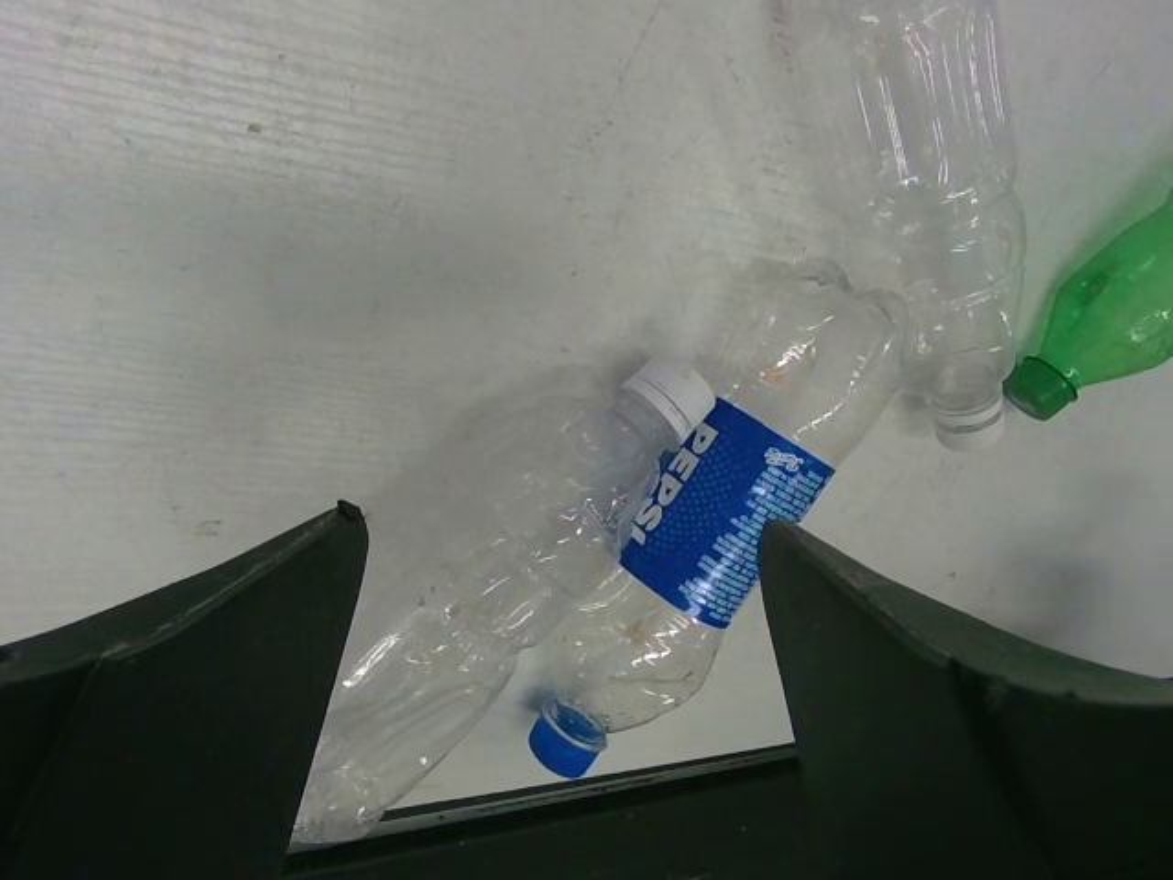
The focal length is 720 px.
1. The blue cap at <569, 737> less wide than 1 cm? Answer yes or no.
No.
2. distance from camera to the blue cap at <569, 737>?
About 11.8 in.
